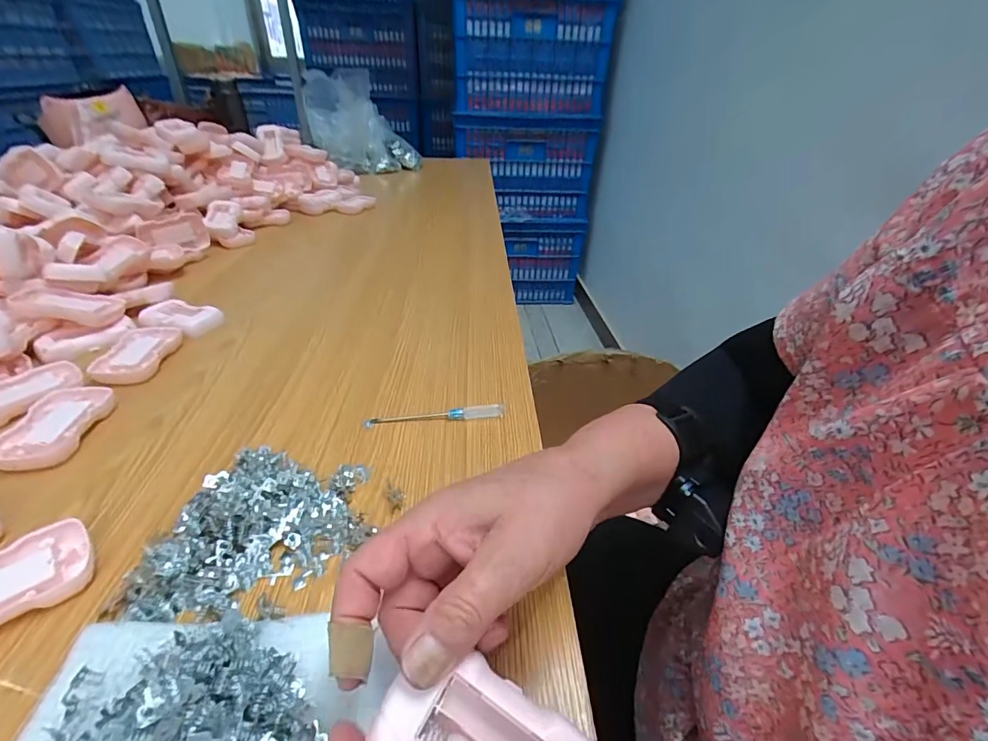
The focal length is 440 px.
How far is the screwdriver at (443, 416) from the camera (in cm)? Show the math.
Edges: (365, 422), (504, 410)
Physical size across the line of sight: about 12.8 cm
Size in pixels = sqrt((504 - 365)^2 + (422 - 410)^2) = 140 px
Depth = focal length * physical size / size in pixels = 440 * 12.8 / 140 = 40.2 cm
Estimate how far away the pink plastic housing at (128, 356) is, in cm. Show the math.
Edges: (104, 384), (173, 327)
Physical size across the line of sight: about 9.3 cm
Size in pixels = sqrt((173 - 104)^2 + (384 - 327)^2) = 89 px
Depth = focal length * physical size / size in pixels = 440 * 9.3 / 89 = 46.0 cm
